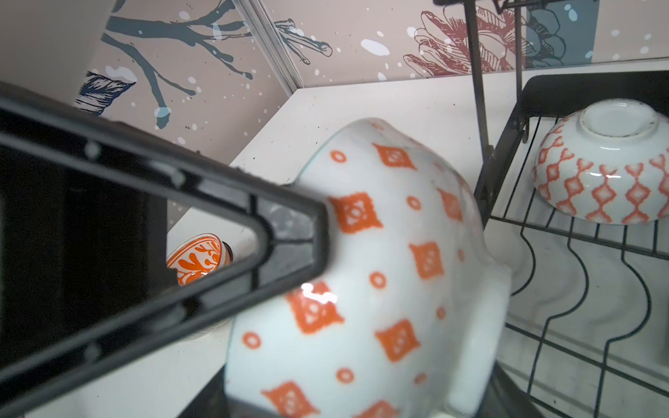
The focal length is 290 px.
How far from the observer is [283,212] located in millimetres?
66

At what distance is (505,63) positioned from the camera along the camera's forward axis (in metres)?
0.464

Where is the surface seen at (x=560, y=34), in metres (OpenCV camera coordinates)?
(0.336, -0.241, 0.393)

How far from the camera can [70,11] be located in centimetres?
9.4

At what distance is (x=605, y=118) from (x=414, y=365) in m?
0.270

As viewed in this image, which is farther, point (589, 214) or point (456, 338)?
point (589, 214)

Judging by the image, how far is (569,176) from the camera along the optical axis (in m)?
0.227

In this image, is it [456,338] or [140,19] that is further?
[140,19]

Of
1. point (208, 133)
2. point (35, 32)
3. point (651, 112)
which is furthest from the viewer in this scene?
point (208, 133)

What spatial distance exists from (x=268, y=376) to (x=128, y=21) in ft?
2.206

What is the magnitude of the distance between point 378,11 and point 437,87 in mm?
181

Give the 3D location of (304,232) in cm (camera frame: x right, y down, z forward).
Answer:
(-0.6, 0.5, 6.6)

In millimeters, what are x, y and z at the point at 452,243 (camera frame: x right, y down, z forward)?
(32, 9, 76)

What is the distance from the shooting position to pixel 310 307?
0.068 meters

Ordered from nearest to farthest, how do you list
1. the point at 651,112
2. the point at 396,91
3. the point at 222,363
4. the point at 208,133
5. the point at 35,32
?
the point at 35,32 → the point at 651,112 → the point at 222,363 → the point at 396,91 → the point at 208,133

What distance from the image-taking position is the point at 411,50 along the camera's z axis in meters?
0.544

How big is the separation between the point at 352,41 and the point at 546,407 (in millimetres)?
627

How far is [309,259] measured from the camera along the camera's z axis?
65 mm

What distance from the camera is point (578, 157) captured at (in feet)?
0.724

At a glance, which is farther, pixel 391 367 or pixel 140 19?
pixel 140 19

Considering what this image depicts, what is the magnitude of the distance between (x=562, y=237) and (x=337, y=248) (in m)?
0.283

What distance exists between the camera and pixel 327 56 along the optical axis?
2.199 feet

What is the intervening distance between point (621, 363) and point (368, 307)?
245 millimetres
